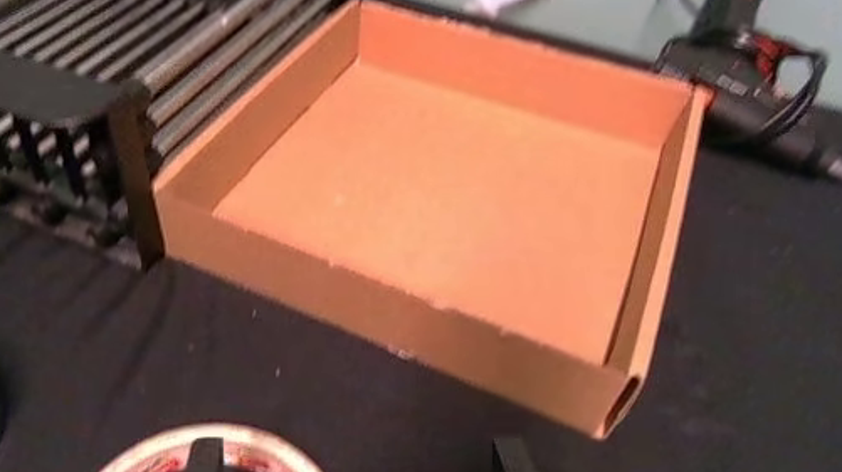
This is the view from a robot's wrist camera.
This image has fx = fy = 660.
The breadth of the brown box is about 8.0 in.
